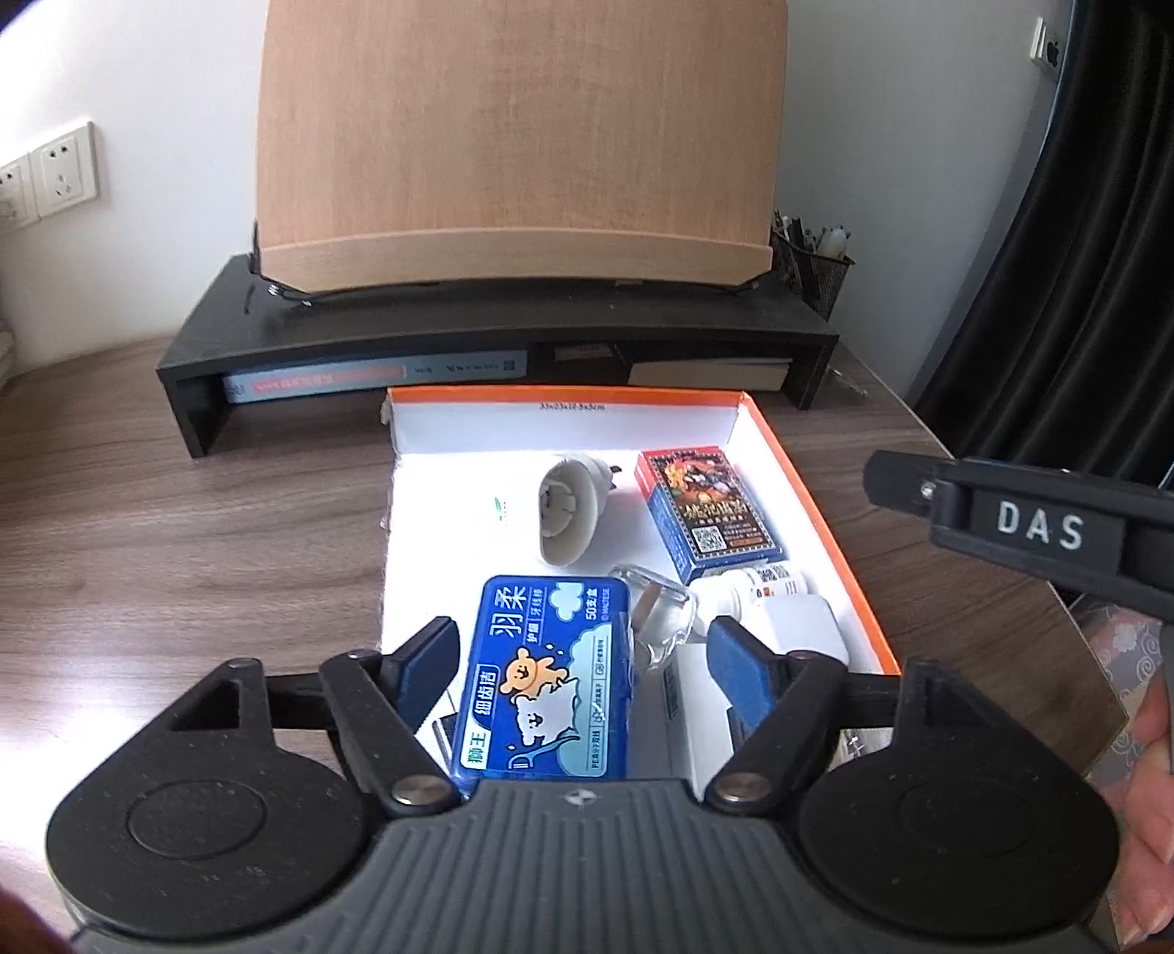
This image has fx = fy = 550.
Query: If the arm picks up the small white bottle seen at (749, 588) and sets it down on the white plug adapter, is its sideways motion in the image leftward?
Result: Yes
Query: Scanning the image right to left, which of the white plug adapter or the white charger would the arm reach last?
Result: The white plug adapter
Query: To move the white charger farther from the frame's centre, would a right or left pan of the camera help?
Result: Left
